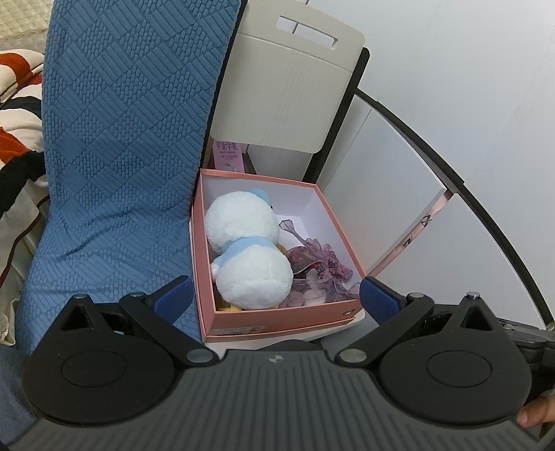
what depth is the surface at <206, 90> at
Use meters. ~0.421 meters
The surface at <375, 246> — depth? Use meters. ~0.623 meters
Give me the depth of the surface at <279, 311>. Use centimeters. ~39.9 centimeters
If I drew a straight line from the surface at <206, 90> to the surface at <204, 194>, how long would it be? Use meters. ~0.250 meters
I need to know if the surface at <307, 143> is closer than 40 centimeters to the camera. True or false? false
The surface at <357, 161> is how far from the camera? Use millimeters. ~676 millimeters
